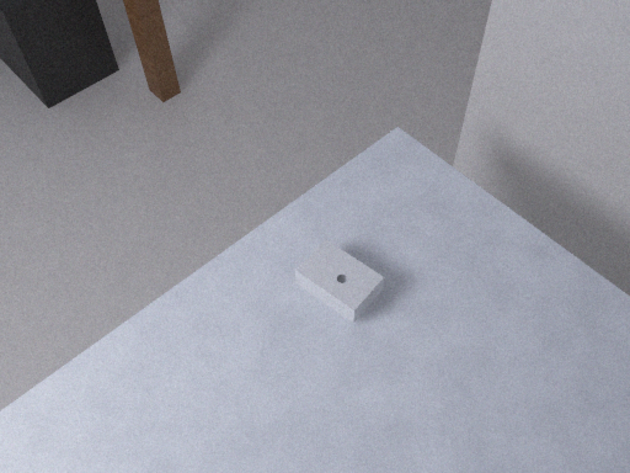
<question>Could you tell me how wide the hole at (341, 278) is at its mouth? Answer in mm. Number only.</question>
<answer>14</answer>
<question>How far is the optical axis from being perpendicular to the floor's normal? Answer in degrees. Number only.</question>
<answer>55</answer>
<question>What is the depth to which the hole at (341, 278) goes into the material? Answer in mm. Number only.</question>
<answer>20</answer>
